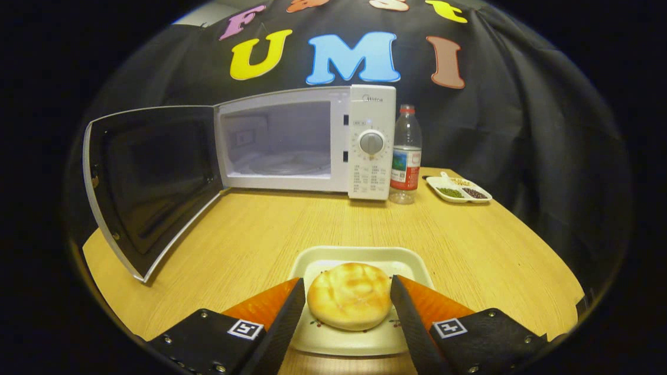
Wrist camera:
the surface at 204,278–the white square plate at 353,256 distance: 8.3 inches.
the round golden bun at 349,295 depth: 5.0 inches.
the small white divided dish at 458,190 camera range: 16.1 inches.
